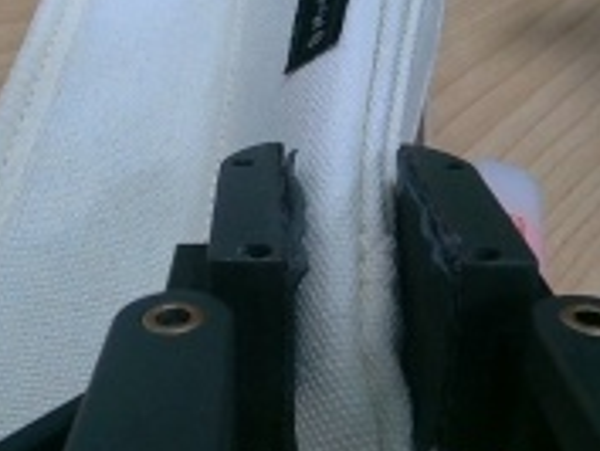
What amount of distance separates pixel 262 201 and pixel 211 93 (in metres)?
0.11

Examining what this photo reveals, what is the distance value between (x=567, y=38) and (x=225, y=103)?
0.16 metres

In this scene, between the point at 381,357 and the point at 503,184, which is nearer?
the point at 381,357

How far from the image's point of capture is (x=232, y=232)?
0.09m

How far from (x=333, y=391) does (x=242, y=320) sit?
2.0cm

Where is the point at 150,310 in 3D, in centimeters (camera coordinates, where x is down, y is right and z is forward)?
(0.9, -1.6, 7.7)

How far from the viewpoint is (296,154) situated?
0.424 feet

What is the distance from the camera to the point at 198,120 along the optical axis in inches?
7.73

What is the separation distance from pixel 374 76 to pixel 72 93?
9.7cm

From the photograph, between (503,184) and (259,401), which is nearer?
(259,401)

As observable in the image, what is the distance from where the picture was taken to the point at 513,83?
0.27 meters

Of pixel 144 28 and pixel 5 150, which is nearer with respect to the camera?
pixel 5 150

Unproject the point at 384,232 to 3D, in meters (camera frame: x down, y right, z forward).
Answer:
(0.001, 0.012, 0.108)

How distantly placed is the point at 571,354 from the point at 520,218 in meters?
0.15

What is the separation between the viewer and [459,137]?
24.3 centimetres

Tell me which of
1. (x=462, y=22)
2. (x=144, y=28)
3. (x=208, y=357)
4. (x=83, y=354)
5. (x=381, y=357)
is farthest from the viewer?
(x=462, y=22)

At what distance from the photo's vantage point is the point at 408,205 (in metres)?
0.10

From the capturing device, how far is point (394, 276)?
104mm

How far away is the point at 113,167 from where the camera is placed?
18.5 centimetres

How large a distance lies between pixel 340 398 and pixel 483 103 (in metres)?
0.18

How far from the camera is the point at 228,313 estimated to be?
7.7 cm

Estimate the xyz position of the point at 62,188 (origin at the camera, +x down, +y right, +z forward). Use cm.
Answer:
(-0.9, -5.8, 18.0)

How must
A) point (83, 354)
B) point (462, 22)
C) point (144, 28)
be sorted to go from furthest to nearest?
point (462, 22), point (144, 28), point (83, 354)
